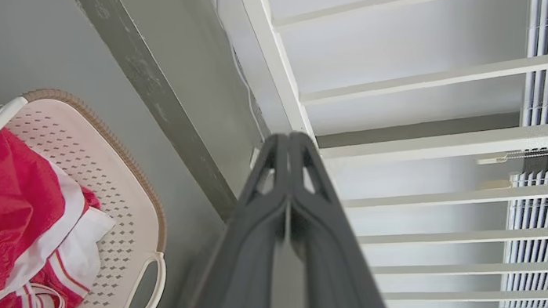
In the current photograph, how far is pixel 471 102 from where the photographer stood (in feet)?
3.564

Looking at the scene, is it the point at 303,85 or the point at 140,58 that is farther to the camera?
the point at 303,85

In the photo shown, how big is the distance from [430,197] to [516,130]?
295mm

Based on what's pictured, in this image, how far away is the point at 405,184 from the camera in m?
1.248

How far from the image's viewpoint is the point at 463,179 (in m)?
1.163

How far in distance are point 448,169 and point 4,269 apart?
3.639 feet

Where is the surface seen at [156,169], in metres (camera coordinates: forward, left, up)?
(0.774, 0.236, -0.031)

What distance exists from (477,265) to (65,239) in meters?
1.225

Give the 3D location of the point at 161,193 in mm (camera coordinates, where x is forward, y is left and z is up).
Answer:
(779, 227, -78)

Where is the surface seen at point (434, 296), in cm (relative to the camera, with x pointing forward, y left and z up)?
(141.7, -58.0, -51.4)

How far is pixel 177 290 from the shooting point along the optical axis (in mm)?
793

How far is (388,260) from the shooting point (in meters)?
1.389

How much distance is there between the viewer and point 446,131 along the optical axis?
116.2 cm

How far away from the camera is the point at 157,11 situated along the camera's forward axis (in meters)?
0.709

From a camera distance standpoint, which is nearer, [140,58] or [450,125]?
[140,58]

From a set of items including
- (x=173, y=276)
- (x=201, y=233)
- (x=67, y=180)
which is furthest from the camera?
(x=201, y=233)

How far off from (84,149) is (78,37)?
0.782 ft

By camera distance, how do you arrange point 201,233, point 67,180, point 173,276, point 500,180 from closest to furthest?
point 67,180 < point 173,276 < point 201,233 < point 500,180

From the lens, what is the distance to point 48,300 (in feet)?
1.549

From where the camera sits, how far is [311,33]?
102.2cm

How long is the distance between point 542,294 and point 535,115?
74.2cm

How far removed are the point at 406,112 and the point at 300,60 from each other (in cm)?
35.9

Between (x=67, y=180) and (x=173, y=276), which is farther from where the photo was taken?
(x=173, y=276)
